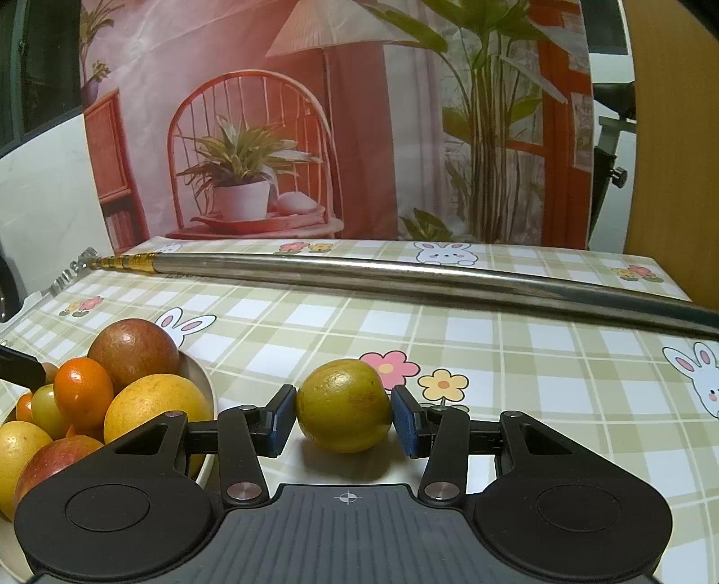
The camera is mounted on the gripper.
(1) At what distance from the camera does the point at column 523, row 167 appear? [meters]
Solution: 0.510 m
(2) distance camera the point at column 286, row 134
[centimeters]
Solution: 59.5 cm
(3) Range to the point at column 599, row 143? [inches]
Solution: 23.5 in
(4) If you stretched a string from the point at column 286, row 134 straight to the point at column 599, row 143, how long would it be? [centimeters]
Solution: 77.9 cm
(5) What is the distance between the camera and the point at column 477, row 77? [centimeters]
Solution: 45.2 cm
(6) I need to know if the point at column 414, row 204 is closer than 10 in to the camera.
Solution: nope
